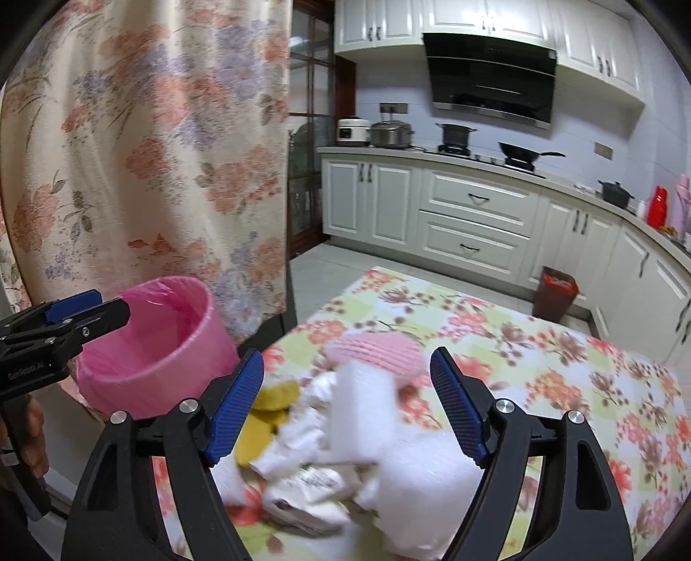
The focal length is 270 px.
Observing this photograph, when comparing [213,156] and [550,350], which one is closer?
[550,350]

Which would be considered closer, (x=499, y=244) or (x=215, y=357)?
(x=215, y=357)

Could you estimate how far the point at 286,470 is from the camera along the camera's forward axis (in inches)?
6.43

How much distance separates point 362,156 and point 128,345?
1690 mm

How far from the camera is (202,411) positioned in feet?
0.218

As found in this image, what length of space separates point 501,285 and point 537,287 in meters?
0.251

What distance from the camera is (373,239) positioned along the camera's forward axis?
1.900 m

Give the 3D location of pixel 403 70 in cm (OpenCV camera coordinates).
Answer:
(45.8, -174.8, 160.9)

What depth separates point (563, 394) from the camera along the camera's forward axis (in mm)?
255

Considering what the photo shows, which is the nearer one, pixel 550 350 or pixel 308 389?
pixel 308 389

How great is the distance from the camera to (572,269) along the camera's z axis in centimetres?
118.4

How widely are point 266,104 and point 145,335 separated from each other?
0.545 meters

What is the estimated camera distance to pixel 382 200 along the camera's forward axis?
5.644 feet

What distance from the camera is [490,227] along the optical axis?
1402 mm

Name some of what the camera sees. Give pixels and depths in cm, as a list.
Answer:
- white foam block (367, 414): 18.5 cm
- small red bin (557, 294): 112.9 cm

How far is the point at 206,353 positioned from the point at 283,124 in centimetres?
53.8

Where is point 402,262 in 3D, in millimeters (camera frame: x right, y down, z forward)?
(393, -162, 1875)

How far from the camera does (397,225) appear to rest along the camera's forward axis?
1747 mm
